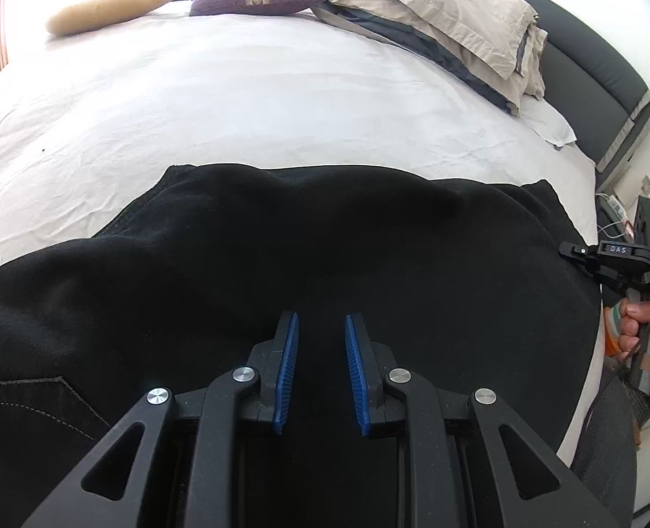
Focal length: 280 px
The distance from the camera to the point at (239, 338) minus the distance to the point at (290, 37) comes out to -32.4cm.
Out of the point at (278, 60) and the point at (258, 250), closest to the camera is the point at (258, 250).
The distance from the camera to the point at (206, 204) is 11.8cm.
